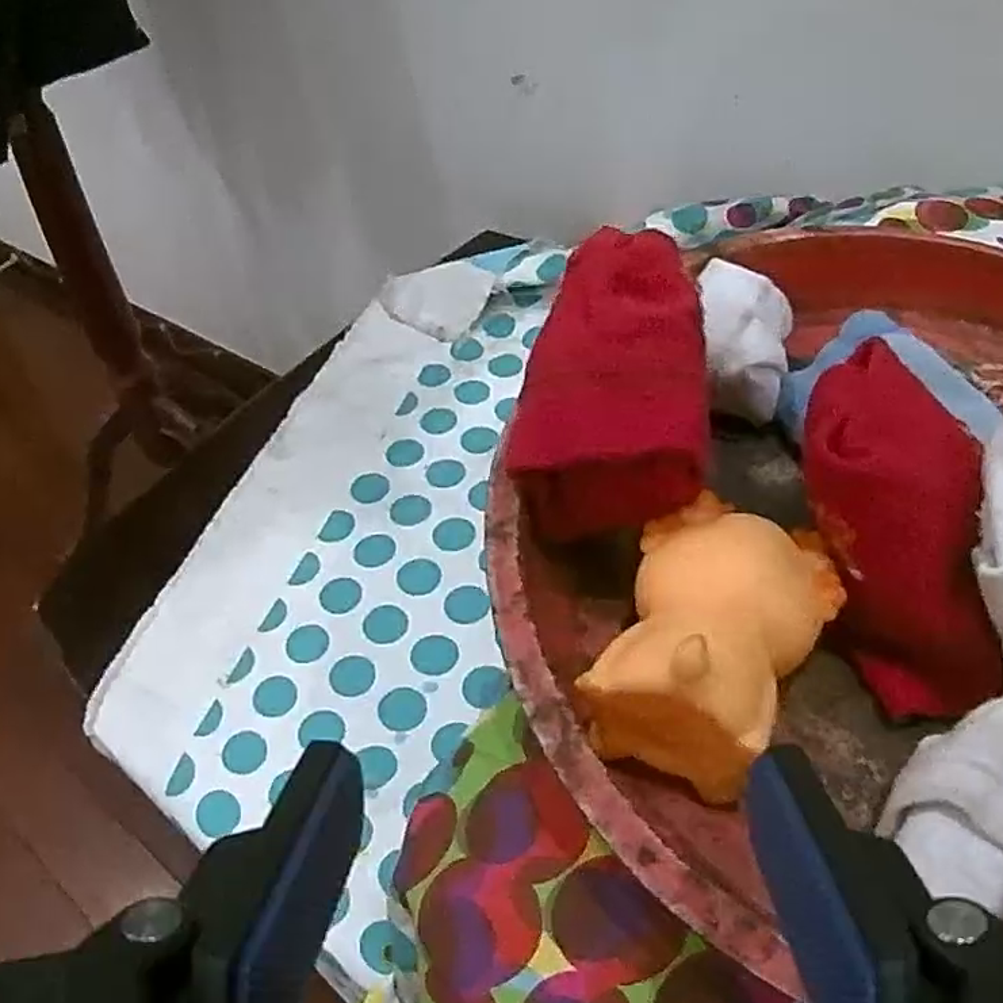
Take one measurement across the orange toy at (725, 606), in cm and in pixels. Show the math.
Physical span ≈ 7.2 cm
Edges: (655, 768), (764, 518)
Span in the image = √((764 - 655)² + (768 - 518)²) = 273 px
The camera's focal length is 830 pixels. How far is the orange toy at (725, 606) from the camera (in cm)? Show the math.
Distance = focal length × physical span / span in the image = 830 × 7.2 / 273 = 21.9 cm
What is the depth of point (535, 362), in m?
0.23
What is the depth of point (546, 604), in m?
0.23
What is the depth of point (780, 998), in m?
0.18
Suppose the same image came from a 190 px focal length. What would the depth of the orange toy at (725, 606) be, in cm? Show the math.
Distance = focal length × physical span / span in the image = 190 × 7.2 / 273 = 5.0 cm
